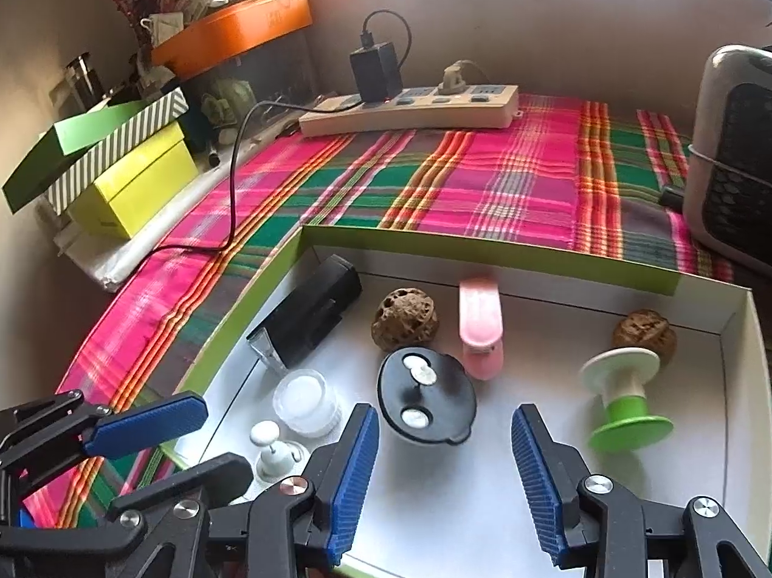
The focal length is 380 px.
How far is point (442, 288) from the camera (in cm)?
19.9
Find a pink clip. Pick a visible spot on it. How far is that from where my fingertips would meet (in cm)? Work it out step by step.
Where the fingertips would meet: at (444, 423), depth ≈ 12.9 cm
Pink clip: at (479, 308), depth ≈ 15.8 cm
Ahead = object depth − fingertip depth = 15.8 − 12.9 = 2.9 cm
Right of the fingertips ≈ 1.5 cm
Down from the fingertips ≈ -4.1 cm
Straight-line distance = √(ahead² + right² + down²) = √(2.9² + 1.5² + (-4.1)²) = 5.2 cm
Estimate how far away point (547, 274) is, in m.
0.17
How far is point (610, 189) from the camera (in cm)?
24.3
